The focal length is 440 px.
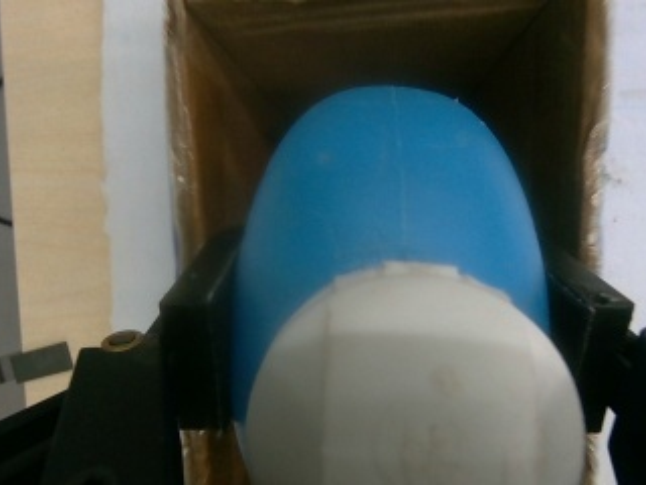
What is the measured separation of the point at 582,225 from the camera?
87mm

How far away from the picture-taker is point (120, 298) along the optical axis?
0.29 meters

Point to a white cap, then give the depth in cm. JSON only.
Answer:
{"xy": [408, 386], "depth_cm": 5.3}

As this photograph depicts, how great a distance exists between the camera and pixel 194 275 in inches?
3.10

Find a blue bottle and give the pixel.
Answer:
[392,213]

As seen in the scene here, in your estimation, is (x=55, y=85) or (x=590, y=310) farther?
(x=55, y=85)

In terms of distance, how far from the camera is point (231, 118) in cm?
13.9

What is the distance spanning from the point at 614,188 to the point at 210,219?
237 millimetres

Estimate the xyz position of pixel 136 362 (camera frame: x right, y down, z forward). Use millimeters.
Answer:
(-28, 18, 66)

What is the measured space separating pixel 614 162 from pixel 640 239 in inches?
1.84

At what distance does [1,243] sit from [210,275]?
1219 millimetres

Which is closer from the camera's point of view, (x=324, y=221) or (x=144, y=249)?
(x=324, y=221)

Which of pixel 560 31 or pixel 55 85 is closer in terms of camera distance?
pixel 560 31

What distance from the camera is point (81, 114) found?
0.987 ft

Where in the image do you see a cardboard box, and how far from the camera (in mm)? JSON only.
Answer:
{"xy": [196, 152], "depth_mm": 113}

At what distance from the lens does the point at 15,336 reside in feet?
3.46

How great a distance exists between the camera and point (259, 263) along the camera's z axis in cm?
7.7

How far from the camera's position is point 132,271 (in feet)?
0.95

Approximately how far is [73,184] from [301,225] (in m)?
0.29

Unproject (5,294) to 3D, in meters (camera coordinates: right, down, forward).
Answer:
(-0.758, 0.123, 1.051)
